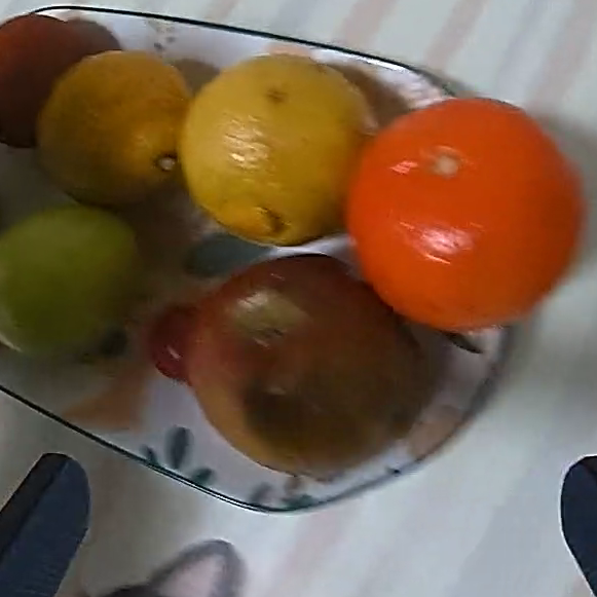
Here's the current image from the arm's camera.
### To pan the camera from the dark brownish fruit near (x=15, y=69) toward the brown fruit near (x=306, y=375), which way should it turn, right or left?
Right

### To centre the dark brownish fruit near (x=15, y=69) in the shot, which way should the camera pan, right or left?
Left

